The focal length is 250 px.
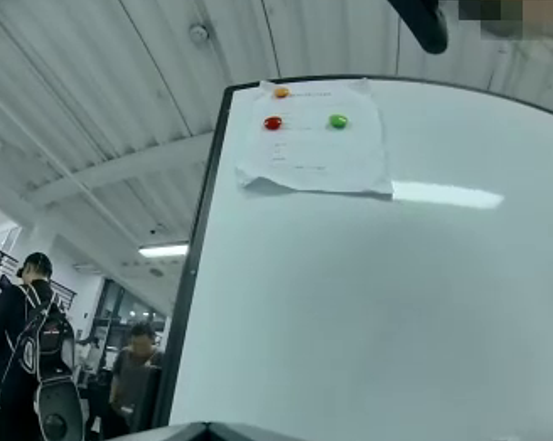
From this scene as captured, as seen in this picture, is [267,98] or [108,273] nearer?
[267,98]

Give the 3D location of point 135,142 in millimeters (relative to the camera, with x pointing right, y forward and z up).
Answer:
(-1042, 1839, 669)

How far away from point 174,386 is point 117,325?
3.067 metres

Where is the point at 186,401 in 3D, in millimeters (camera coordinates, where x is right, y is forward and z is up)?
(-76, 177, -160)

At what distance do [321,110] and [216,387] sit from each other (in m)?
0.409

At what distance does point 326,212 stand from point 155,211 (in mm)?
2542

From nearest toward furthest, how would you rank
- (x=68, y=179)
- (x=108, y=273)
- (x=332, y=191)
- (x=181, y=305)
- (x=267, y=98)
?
(x=181, y=305)
(x=332, y=191)
(x=267, y=98)
(x=68, y=179)
(x=108, y=273)

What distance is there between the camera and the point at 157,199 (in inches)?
92.88

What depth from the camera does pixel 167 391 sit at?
0.599 ft

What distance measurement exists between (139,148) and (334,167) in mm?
1999

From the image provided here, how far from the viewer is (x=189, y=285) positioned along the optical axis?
0.835 ft

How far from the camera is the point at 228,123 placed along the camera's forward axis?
0.426m

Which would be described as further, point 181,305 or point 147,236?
point 147,236

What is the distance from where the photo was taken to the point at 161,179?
216.2 cm

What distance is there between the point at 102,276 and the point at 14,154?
193.6cm

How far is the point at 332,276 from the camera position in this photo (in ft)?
0.800

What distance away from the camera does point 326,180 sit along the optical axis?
31.8cm

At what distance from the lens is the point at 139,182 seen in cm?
216.5

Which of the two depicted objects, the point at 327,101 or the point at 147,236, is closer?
the point at 327,101

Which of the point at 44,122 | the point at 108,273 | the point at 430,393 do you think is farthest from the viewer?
the point at 108,273

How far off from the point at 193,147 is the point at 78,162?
1117mm

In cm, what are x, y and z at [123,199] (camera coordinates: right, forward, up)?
(-149.3, 232.2, 28.9)

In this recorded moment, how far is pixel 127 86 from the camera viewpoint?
4.897 feet
